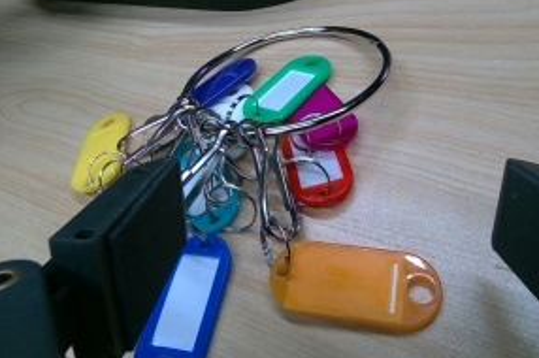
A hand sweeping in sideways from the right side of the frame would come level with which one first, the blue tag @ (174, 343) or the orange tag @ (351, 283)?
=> The orange tag.
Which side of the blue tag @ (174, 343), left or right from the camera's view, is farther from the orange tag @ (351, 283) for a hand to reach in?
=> Left.
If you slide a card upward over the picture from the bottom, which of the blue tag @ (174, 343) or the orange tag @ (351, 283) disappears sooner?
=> The blue tag.
